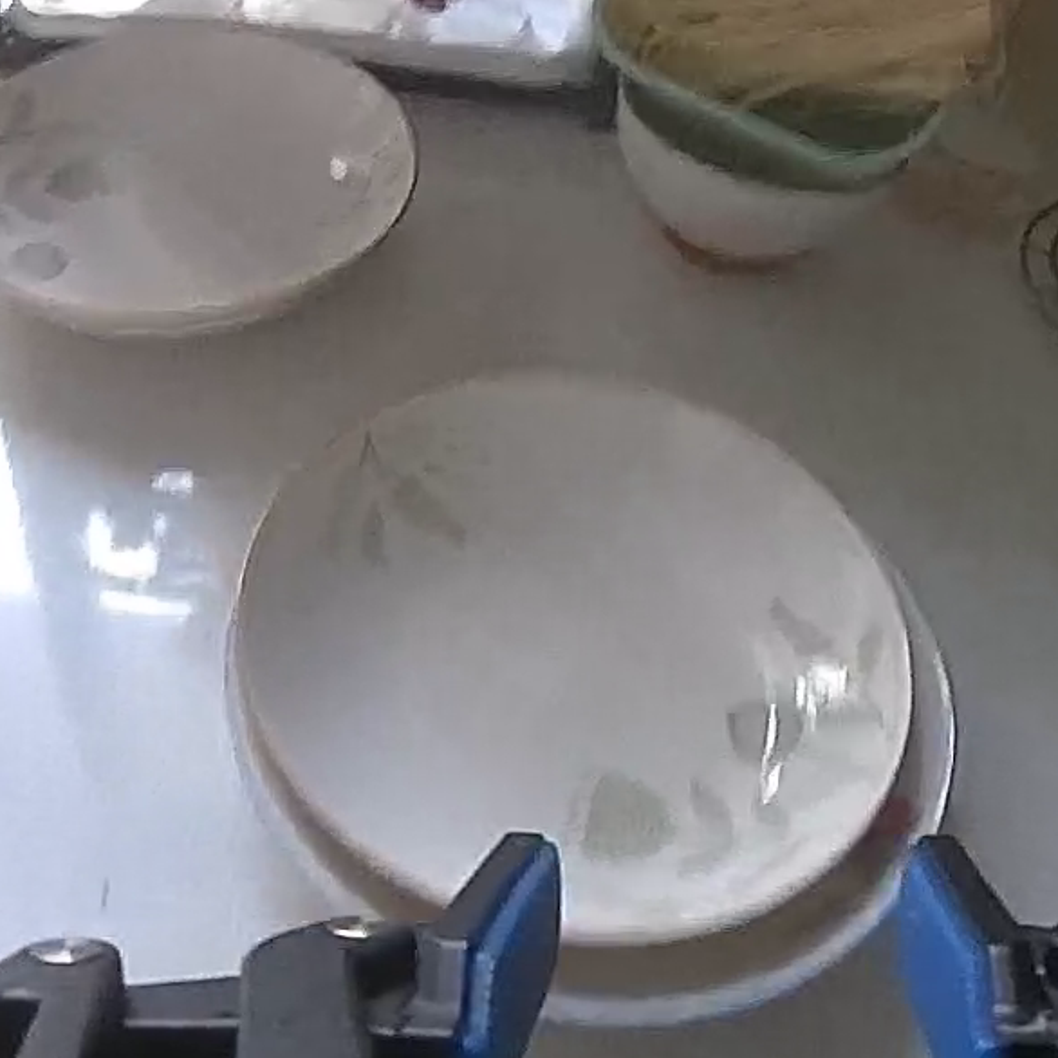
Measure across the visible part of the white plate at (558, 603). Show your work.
Real size ≈ 18.6 cm
Edges: (250, 559), (901, 750)
Apparent size = √((901 - 250)² + (750 - 559)²) = 678 px
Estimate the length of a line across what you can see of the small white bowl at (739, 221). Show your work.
Real size ≈ 8.4 cm
Edges: (626, 165), (835, 238)
Apparent size = √((835 - 626)² + (238 - 165)²) = 221 px
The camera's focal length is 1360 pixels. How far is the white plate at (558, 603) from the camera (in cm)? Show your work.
Depth = focal length · real size / apparent size = 1360 · 18.6 / 678 = 37.3 cm
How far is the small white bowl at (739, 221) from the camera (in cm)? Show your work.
Depth = focal length · real size / apparent size = 1360 · 8.4 / 221 = 51.7 cm
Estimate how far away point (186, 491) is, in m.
0.409
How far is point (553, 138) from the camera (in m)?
0.569
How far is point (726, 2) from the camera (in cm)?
46.9
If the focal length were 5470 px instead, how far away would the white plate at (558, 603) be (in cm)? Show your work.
Depth = focal length · real size / apparent size = 5470 · 18.6 / 678 = 150.1 cm
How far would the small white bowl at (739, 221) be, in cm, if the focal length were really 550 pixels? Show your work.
Depth = focal length · real size / apparent size = 550 · 8.4 / 221 = 20.9 cm
